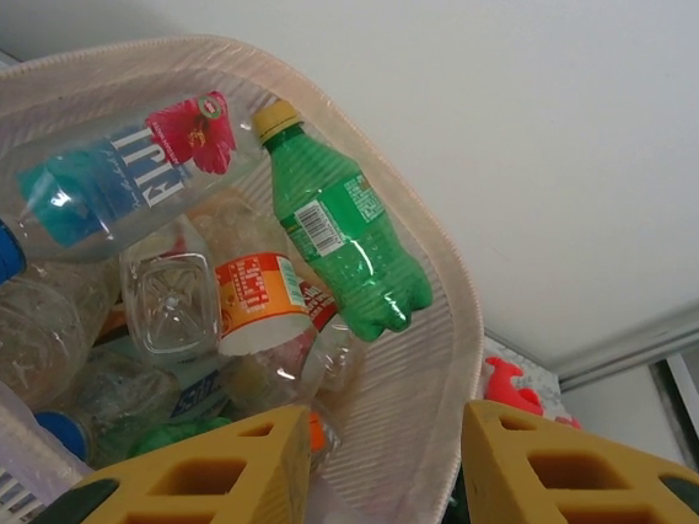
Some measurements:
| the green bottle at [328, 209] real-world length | 0.16 m |
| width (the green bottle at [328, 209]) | 0.06 m |
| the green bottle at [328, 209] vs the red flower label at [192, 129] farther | The green bottle |
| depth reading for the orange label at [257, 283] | 0.28 m |
